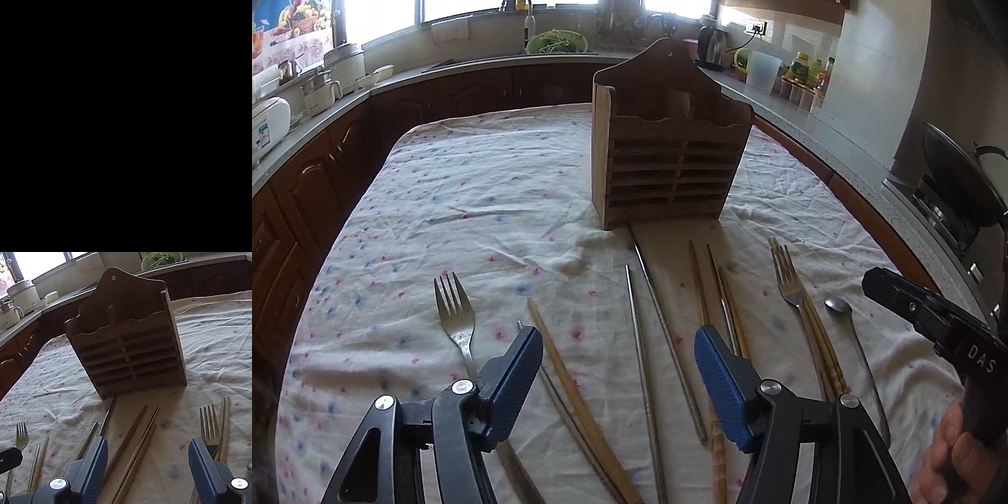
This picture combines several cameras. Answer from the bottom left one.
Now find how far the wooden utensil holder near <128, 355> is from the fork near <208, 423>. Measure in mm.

142 millimeters

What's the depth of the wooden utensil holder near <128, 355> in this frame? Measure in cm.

30.6 centimeters, roughly.

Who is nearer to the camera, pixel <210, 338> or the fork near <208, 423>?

Closer: the fork near <208, 423>

